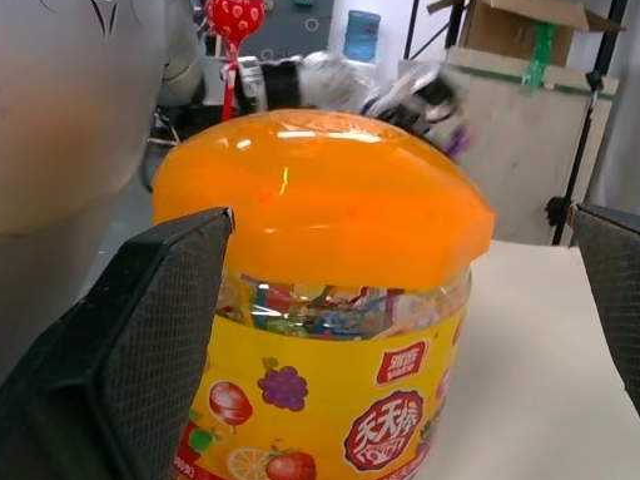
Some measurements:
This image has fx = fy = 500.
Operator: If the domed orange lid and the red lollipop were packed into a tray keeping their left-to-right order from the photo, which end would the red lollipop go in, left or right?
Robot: left
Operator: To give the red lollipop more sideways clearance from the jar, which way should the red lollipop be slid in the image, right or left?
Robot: left
